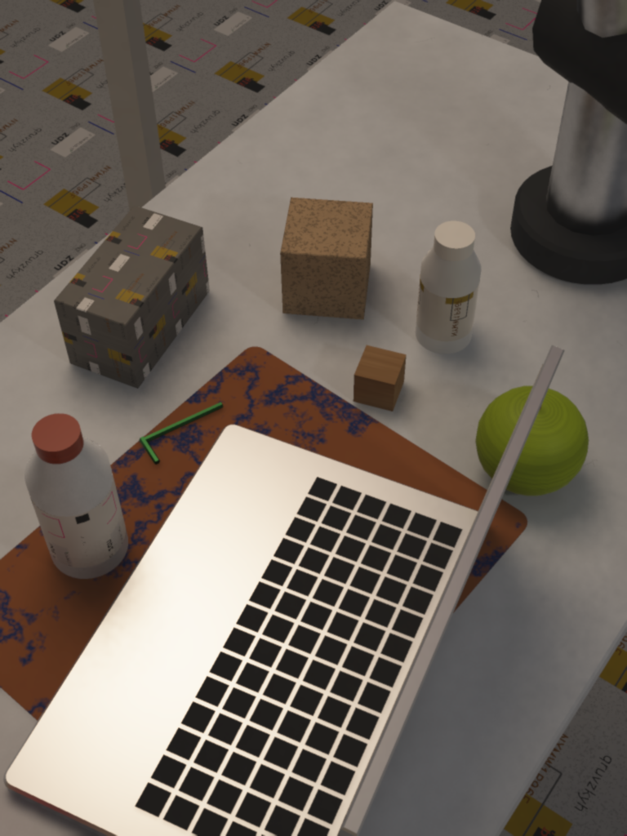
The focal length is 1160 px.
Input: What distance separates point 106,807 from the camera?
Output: 68.6 centimeters
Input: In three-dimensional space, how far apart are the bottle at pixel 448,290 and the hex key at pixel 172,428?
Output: 23.3 centimeters
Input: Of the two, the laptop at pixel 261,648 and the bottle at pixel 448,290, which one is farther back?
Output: the bottle
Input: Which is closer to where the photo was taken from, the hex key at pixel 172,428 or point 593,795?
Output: the hex key at pixel 172,428
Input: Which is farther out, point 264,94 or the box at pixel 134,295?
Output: point 264,94
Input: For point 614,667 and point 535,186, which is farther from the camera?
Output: point 614,667
